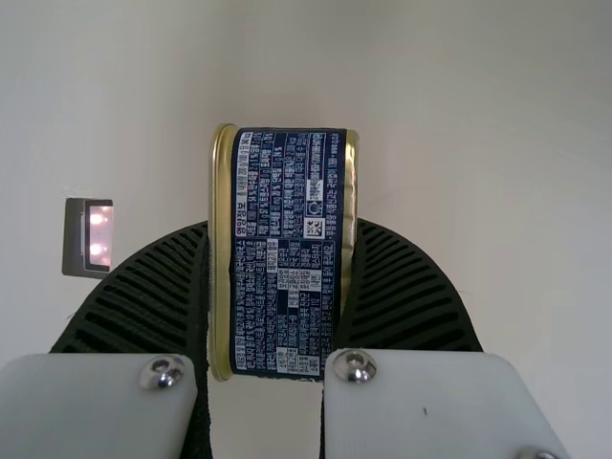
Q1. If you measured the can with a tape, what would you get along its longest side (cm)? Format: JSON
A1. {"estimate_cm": 7.9}

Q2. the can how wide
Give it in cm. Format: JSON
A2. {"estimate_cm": 4.5}

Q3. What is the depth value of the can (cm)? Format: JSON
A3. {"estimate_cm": 11.7}

